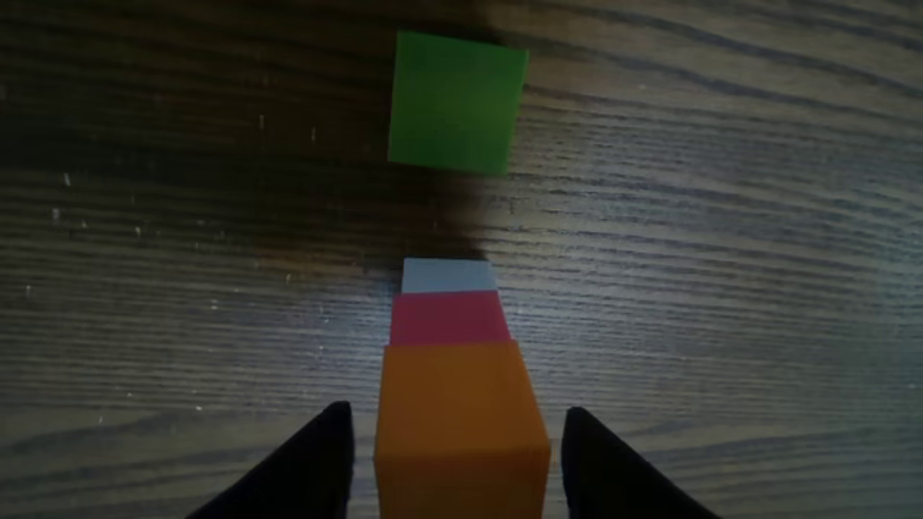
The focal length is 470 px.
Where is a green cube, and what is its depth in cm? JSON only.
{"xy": [457, 103], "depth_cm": 9.5}
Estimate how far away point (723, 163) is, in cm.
13.3
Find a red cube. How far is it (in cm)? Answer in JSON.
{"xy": [449, 317], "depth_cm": 10.4}
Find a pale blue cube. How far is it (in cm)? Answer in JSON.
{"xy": [449, 277], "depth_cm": 13.0}
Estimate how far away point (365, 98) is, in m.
0.118
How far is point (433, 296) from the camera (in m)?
0.112
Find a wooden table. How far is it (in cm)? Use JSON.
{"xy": [750, 260], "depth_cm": 14.8}
